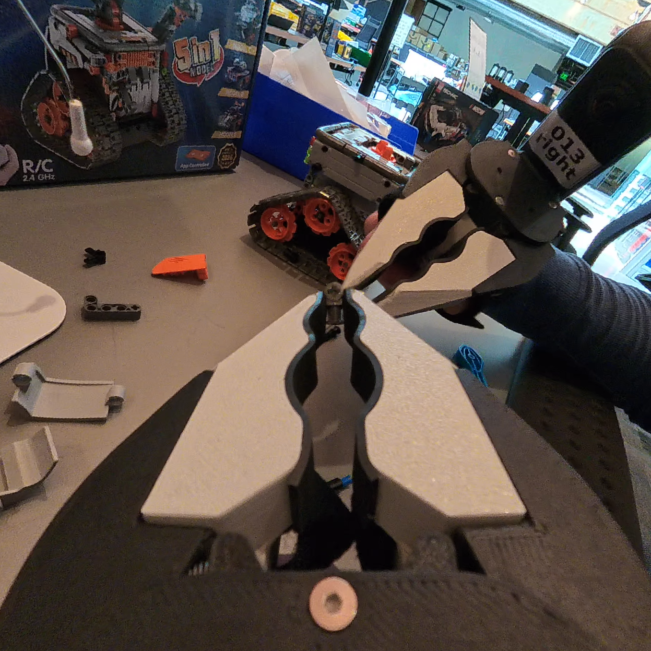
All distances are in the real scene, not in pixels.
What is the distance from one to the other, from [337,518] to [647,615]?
0.560 feet

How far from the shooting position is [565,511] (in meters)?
0.062

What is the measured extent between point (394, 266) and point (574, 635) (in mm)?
207

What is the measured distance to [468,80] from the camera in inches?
75.32

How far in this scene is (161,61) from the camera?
344mm

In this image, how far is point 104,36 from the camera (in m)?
0.300

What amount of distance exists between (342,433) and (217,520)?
0.635 ft

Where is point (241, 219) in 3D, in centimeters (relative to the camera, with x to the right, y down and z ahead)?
(-8.9, -11.1, 41.3)

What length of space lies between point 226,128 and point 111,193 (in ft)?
0.513

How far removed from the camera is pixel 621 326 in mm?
329

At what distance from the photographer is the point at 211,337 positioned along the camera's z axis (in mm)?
272

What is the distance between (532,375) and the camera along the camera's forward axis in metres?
0.355

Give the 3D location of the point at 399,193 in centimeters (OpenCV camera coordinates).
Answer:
(4.2, -7.5, 22.1)

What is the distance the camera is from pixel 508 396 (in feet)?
1.114

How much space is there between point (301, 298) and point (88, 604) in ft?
0.985

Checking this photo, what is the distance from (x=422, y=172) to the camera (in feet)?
0.705

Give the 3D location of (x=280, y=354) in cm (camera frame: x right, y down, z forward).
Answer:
(-1.2, 0.8, 10.0)
